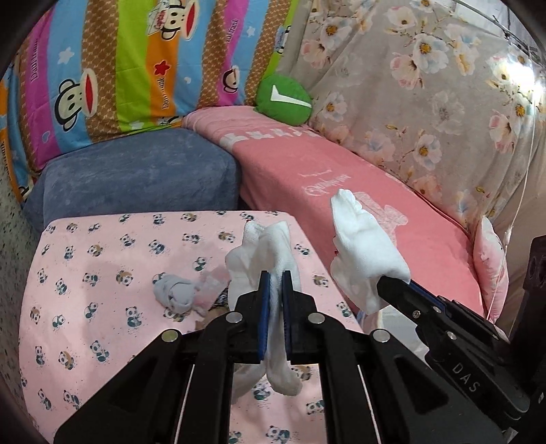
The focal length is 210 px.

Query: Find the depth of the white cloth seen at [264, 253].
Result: Around 5.6 inches.
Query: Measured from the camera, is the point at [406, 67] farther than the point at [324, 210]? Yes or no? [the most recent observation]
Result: yes
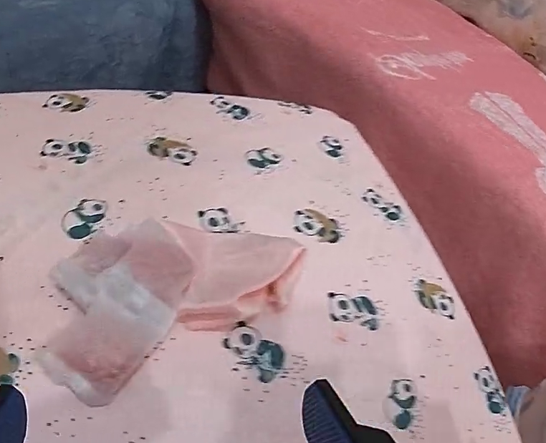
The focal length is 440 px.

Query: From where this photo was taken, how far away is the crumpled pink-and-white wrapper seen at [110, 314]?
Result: The depth is 7.4 inches.
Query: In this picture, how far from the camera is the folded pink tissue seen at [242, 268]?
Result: Roughly 9.7 inches from the viewpoint.
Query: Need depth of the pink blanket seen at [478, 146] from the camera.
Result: Maybe 16.5 inches.
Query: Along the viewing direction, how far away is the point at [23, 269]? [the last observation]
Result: Around 8.2 inches.
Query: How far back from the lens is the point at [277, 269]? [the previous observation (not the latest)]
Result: Estimated at 4.8 inches.
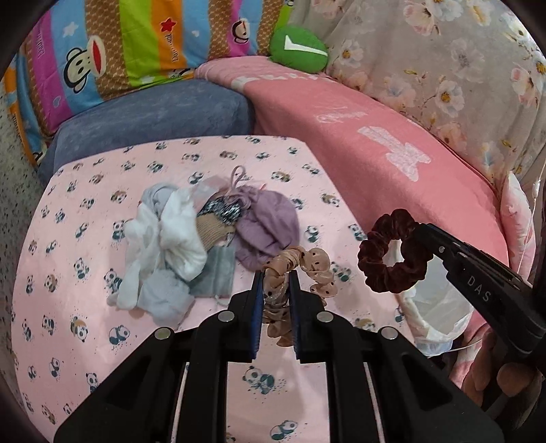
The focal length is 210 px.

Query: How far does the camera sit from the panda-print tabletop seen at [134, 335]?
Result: Looks like 6.9 inches.
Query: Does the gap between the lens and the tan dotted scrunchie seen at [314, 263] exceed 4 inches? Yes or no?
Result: yes
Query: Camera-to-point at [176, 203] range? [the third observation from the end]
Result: Approximately 23.9 inches.
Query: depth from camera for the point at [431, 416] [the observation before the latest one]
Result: Roughly 9.3 inches.
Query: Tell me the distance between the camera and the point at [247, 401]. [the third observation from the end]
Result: 8.3 inches from the camera.
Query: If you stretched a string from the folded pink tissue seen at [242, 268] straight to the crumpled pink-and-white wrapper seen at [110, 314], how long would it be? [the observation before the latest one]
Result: About 3.3 inches, straight-line.
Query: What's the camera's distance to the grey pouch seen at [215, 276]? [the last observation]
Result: About 9.3 inches from the camera.
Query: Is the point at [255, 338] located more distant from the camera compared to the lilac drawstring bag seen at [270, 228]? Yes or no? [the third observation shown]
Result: no
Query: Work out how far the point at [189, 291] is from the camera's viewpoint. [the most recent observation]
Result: The point at [189, 291] sits about 8.8 inches away.
